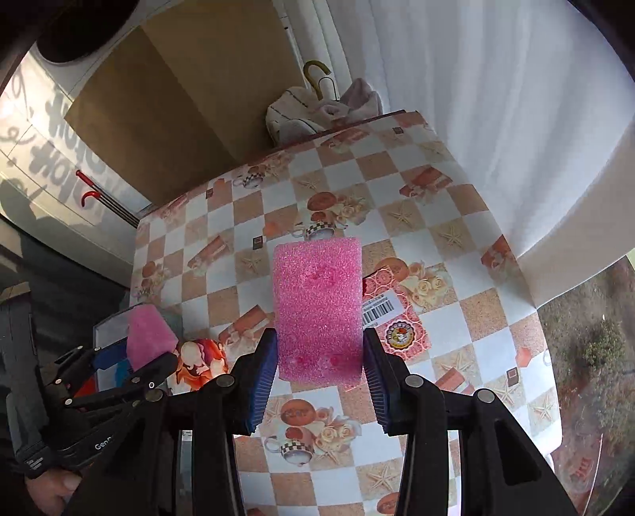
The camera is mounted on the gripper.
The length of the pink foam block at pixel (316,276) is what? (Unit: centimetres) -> 6.9cm.
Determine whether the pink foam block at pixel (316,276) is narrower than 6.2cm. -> Yes.
